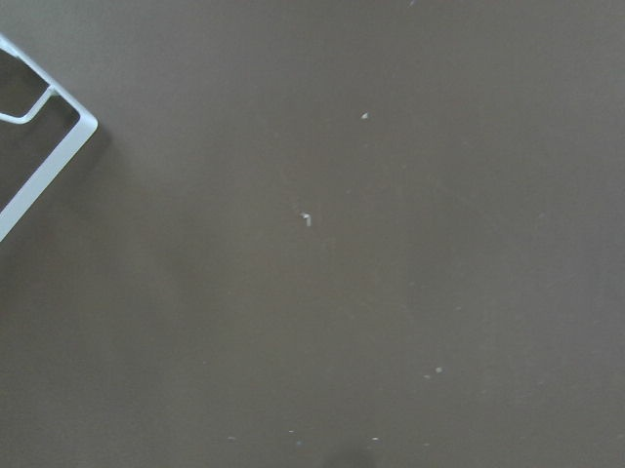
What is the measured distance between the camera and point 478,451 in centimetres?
22.6

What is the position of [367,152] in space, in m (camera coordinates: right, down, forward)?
(0.029, -0.044, 0.240)

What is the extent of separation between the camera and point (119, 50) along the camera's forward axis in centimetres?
25.5

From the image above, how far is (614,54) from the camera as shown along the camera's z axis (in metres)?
0.231

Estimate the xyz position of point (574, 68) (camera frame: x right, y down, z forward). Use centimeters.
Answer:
(13.4, -8.6, 23.2)

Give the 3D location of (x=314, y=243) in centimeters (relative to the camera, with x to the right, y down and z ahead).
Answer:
(0.1, 0.4, 24.0)

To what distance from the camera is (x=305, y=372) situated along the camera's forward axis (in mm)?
236

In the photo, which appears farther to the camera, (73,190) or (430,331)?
(73,190)

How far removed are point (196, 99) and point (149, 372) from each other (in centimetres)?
15.1

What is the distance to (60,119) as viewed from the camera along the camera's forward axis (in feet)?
0.836

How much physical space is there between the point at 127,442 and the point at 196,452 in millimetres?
39

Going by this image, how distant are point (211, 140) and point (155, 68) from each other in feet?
0.173

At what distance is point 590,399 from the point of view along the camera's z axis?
223 mm

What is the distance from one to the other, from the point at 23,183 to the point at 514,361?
28.1 centimetres

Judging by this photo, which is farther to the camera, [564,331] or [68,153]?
[68,153]

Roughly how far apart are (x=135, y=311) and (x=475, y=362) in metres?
0.180

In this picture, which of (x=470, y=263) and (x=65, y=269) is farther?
(x=65, y=269)

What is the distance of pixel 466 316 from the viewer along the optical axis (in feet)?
0.756

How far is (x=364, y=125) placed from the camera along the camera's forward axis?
0.241 metres

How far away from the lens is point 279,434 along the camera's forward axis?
0.236 meters

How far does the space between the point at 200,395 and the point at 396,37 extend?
217mm
